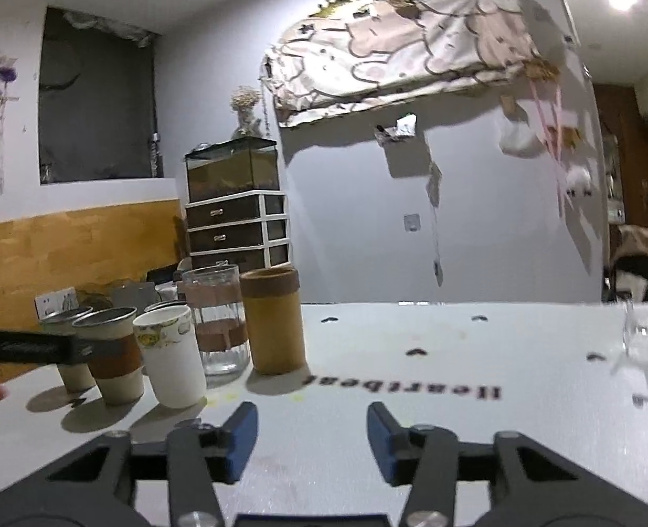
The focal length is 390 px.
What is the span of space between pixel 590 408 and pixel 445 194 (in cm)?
104.7

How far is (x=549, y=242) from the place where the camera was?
1.119 metres

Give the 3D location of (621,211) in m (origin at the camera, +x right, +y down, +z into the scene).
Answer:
(2.535, -0.537, 2.624)

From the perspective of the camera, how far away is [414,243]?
1.323 metres

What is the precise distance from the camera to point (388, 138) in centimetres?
126.8

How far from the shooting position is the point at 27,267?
39.98 inches

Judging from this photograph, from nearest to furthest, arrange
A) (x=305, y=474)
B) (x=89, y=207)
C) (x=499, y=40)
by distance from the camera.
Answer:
(x=305, y=474), (x=499, y=40), (x=89, y=207)

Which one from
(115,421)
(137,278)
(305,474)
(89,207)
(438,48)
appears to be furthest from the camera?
(137,278)

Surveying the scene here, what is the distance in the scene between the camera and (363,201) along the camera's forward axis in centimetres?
137.7

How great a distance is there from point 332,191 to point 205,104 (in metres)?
0.729

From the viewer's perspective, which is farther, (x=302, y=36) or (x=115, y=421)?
(x=302, y=36)

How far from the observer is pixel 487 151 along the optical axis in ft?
3.827

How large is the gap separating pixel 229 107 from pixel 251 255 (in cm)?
68.6

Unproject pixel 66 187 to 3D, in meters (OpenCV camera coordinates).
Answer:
(-0.925, -0.308, 1.184)

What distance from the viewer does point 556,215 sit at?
1.096 metres

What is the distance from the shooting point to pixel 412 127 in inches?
48.12

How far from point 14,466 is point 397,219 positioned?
1265 millimetres

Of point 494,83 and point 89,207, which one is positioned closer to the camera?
point 494,83

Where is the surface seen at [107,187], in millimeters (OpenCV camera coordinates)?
(-846, -325, 1358)

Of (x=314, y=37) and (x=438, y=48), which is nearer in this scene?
(x=438, y=48)

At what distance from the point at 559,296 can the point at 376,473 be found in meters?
1.143

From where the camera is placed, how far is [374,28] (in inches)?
48.12

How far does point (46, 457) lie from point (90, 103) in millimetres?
1563
